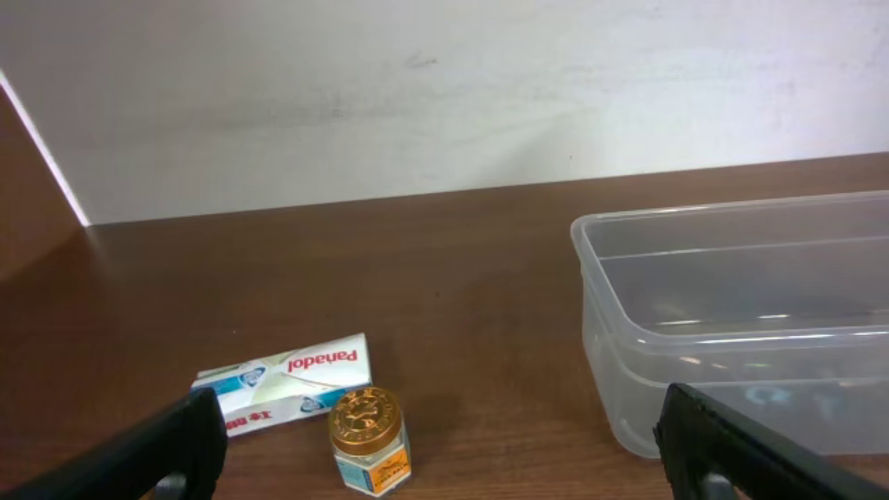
Fingertips to the small gold-lidded jar, what's the distance, in centimeters?
Answer: 16.0 cm.
whats the distance to the box located at (275, 389) from the gripper fingers
[centimeters]
Answer: The box located at (275, 389) is 23.7 cm away.
Is the gap between the fingertips and the container located at (736, 289) smaller than 50 cm? True or false?
Answer: true
